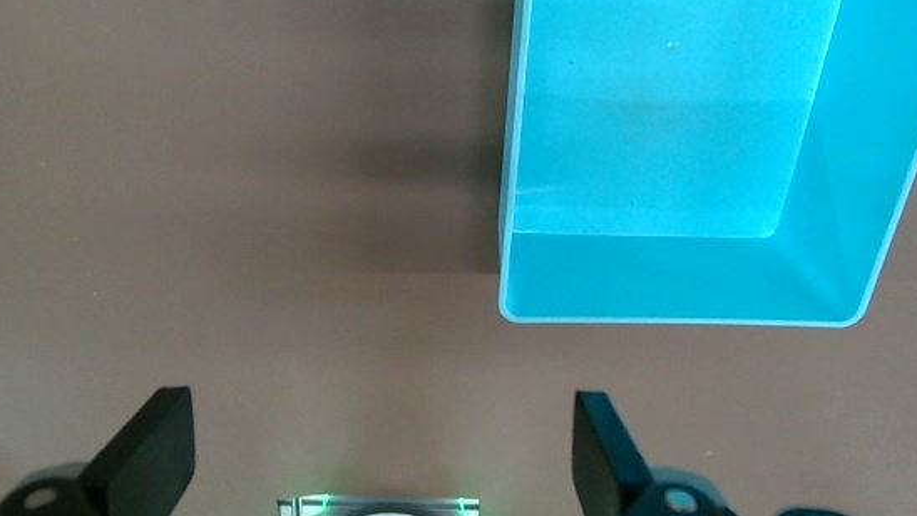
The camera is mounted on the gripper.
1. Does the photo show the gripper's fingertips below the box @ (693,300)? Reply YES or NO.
YES.
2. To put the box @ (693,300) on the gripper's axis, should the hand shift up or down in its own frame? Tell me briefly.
It's down in the gripper's frame.
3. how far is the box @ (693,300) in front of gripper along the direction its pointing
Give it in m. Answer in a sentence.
The approach depth from the fingertips to the box is about 0.265 m.
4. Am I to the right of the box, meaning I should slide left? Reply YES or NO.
NO.
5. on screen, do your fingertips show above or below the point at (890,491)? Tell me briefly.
In the camera image, the fingertips are above the point at (890,491).
